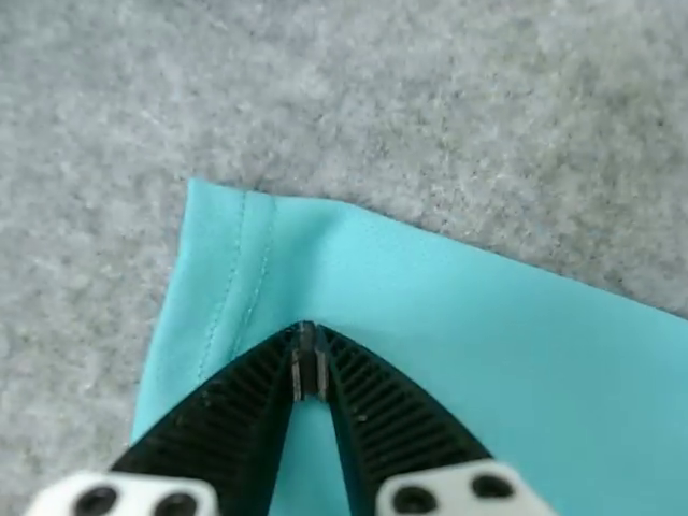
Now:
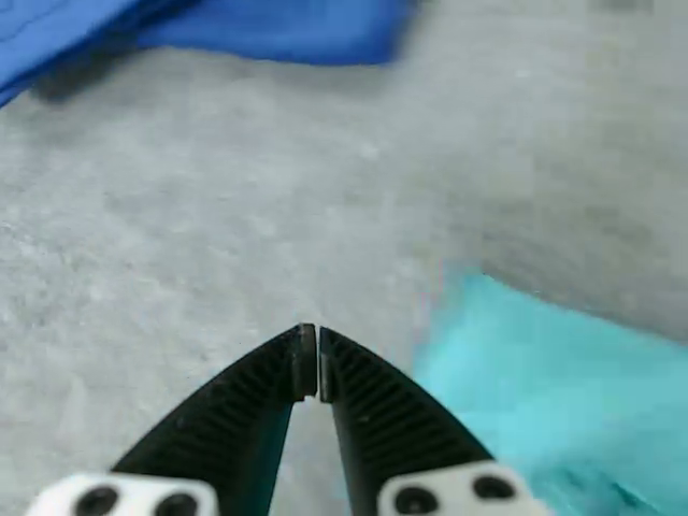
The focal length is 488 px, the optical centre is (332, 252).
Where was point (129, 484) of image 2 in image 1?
on the gripper
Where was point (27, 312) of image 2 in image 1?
out of view
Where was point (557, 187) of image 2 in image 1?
[600, 122]
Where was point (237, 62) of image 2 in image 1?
out of view
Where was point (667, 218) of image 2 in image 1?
out of view
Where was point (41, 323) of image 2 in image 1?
out of view
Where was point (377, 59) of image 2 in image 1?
out of view
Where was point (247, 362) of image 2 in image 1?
on the gripper
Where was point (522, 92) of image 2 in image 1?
out of view
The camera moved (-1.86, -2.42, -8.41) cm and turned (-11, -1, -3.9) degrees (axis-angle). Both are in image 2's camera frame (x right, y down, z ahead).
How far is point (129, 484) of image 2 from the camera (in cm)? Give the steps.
In image 1: it moves with the camera, so can't triangulate
Estimated depth ≈ 7.4 cm
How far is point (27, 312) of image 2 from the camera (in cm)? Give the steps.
In image 1: out of view, so can't triangulate
Estimated depth ≈ 20.8 cm
